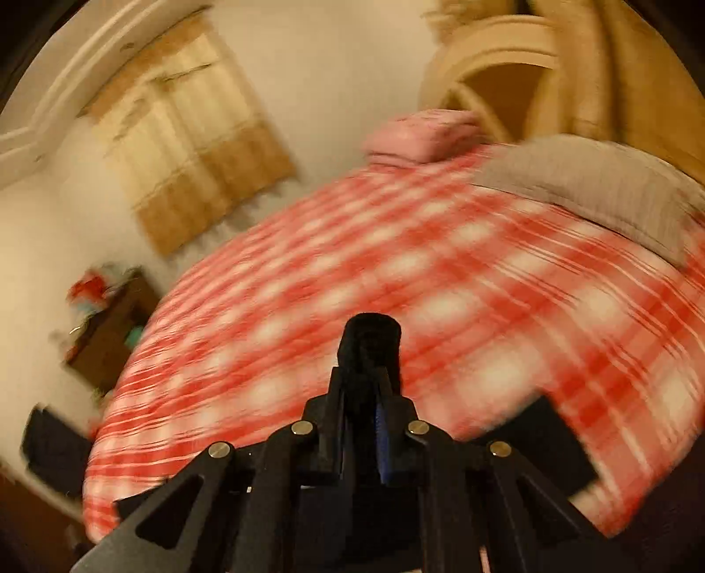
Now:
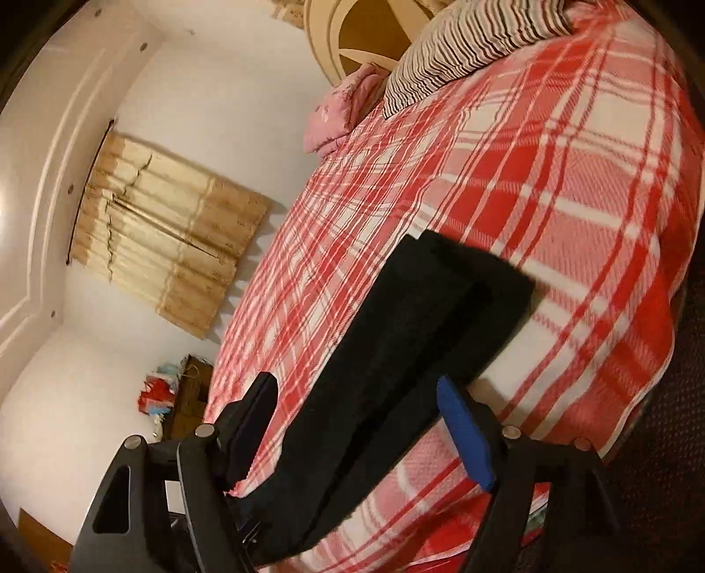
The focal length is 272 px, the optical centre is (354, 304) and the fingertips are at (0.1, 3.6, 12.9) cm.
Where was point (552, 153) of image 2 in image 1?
[633, 392]
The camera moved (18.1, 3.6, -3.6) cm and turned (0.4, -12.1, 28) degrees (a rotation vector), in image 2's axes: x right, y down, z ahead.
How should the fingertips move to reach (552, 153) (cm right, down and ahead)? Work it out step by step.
In image 1: (633, 392)
Lens distortion: too large to triangulate
Depth ~ 11.8 cm
Right of the camera ~ 12.7 cm
Down from the camera ~ -9.6 cm
From the fingertips = (right, down, depth) - fingertips = (12.7, -9.6, 11.8) - (0.1, 3.6, 12.9) = (12.6, -13.2, -1.1) cm
Between the fingers? no
